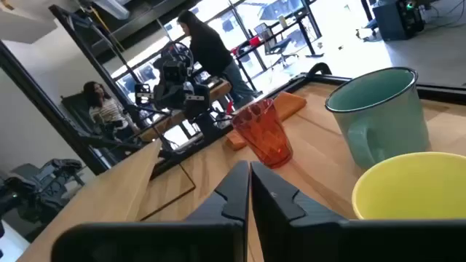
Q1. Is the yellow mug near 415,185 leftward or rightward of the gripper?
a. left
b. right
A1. b.

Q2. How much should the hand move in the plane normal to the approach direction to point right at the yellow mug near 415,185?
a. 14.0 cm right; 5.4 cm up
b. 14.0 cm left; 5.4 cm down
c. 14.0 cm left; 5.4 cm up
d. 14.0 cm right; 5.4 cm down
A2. d.

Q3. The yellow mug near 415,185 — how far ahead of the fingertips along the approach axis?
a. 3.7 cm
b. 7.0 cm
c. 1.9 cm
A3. b.

